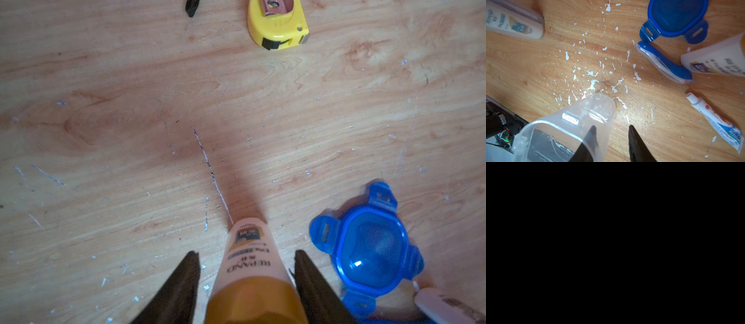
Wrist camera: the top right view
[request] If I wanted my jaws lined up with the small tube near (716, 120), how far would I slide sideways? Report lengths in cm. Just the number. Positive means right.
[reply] +15.7
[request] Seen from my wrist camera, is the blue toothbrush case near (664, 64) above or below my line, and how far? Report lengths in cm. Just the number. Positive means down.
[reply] -3.9
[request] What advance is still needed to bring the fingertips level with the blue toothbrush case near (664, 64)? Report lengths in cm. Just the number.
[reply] 8.6
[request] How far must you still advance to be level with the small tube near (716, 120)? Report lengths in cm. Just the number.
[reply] 3.6
